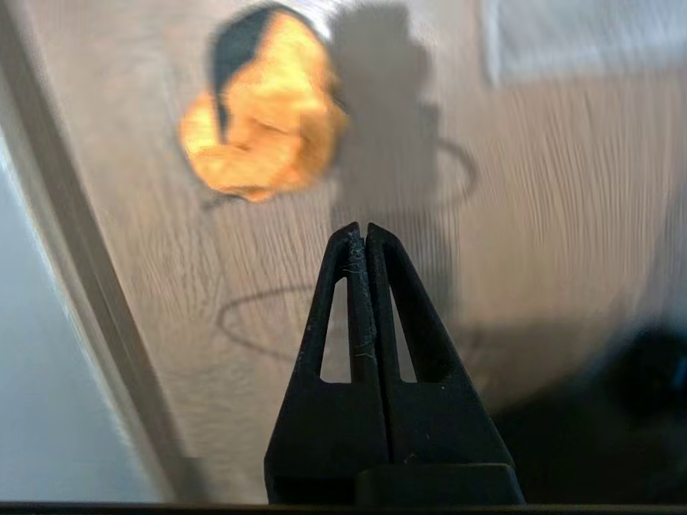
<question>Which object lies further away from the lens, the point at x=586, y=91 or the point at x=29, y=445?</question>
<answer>point at x=586, y=91</answer>
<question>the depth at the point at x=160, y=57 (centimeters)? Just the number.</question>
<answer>41.7</answer>
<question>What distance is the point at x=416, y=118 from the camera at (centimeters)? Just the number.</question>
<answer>44.5</answer>
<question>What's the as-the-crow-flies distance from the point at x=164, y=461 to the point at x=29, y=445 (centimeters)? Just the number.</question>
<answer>21.6</answer>
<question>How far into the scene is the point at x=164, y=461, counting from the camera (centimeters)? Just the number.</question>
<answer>56.5</answer>
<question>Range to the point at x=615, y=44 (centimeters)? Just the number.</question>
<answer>41.3</answer>
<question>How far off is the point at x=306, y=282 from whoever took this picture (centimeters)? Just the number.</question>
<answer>51.4</answer>
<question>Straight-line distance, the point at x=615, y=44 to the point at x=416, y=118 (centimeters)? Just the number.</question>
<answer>17.7</answer>
